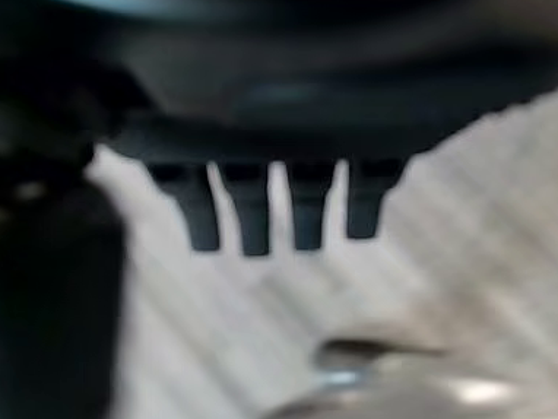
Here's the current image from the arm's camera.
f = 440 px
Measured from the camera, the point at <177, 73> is 7cm away.
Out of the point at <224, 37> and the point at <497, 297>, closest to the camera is the point at <224, 37>.
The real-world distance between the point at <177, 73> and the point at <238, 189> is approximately 7cm.
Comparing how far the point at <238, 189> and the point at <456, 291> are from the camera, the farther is the point at <456, 291>.
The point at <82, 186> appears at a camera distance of 8cm.
